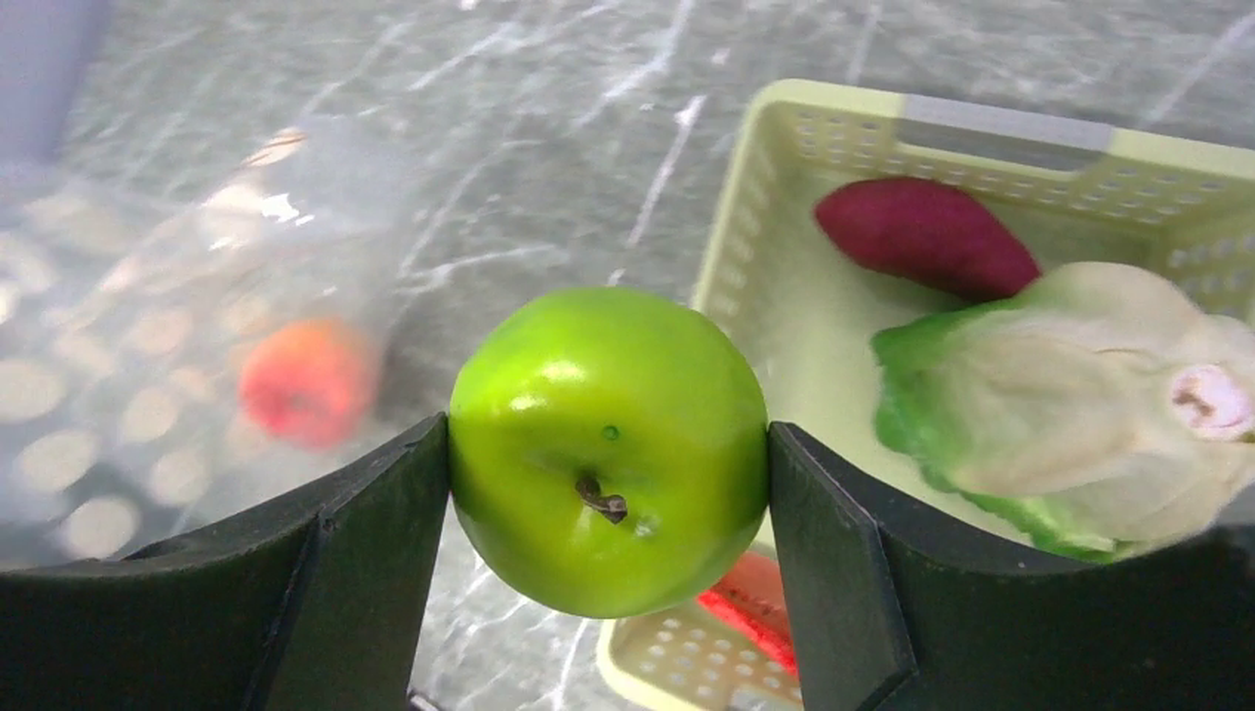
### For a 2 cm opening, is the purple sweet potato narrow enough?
Nope

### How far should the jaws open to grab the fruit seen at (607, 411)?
6.6 cm

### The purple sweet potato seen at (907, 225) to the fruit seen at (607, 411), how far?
23.7 cm

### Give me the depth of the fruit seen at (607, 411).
12.4 cm

